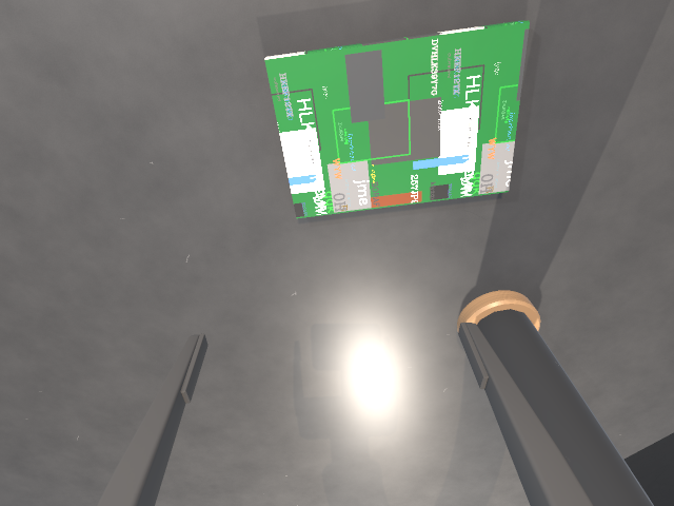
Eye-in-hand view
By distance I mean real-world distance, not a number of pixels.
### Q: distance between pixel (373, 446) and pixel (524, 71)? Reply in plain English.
Looks like 52.7 centimetres.

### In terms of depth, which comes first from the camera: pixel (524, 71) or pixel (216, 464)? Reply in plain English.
pixel (524, 71)

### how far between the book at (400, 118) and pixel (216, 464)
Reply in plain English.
About 57.2 centimetres.

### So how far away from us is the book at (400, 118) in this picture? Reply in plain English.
The camera is 31.1 centimetres from the book at (400, 118).

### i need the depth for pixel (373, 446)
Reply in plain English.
About 57.8 centimetres from the camera.

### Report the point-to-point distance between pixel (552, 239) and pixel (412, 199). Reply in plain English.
Around 16.5 centimetres, point to point.

